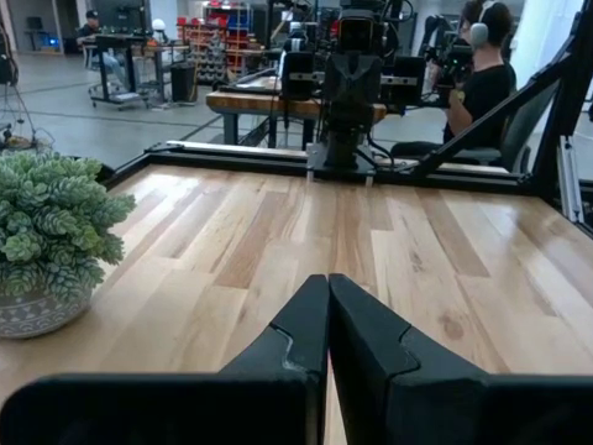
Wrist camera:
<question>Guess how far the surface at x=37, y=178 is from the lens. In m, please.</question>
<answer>Its depth is about 0.298 m.</answer>
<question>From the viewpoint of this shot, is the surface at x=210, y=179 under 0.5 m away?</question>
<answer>no</answer>
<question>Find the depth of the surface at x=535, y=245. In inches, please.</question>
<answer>Roughly 21.2 in.</answer>
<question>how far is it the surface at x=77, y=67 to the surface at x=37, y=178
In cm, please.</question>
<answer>631.7 cm</answer>
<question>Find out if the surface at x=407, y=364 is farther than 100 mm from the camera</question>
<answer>no</answer>
